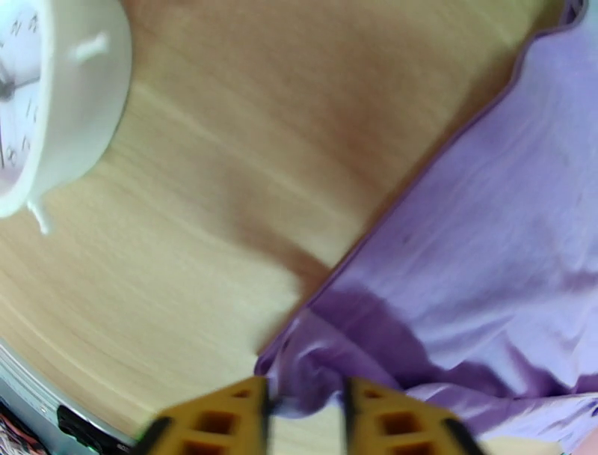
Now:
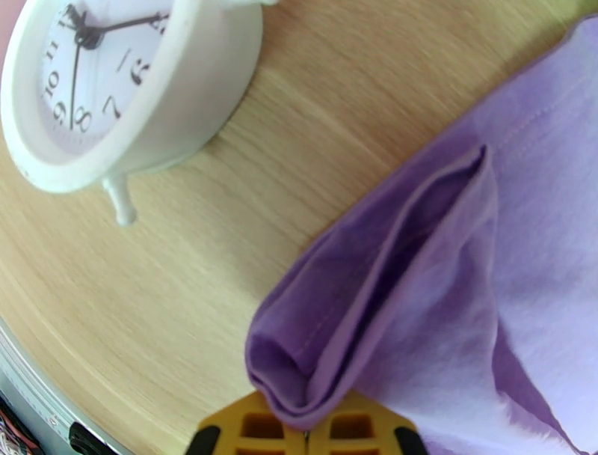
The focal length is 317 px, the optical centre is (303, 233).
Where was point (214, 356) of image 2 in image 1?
[143, 325]
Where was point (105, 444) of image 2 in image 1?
[87, 421]
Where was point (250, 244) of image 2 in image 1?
[146, 230]
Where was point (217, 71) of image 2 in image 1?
[87, 108]
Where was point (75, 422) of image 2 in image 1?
[60, 405]
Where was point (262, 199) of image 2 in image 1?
[148, 193]
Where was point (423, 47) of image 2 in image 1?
[267, 38]
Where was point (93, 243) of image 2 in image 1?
[42, 242]
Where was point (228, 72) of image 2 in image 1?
[98, 103]
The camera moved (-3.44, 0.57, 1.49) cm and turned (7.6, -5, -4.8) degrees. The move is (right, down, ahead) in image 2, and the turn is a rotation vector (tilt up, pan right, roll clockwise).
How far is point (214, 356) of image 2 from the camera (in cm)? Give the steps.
Match in image 1: (143, 325)
Lens distortion: too large to triangulate
Estimated depth ≈ 11.9 cm
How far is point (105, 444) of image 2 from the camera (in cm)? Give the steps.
Match in image 1: (87, 421)
Lens distortion: too large to triangulate
Estimated depth ≈ 19.1 cm
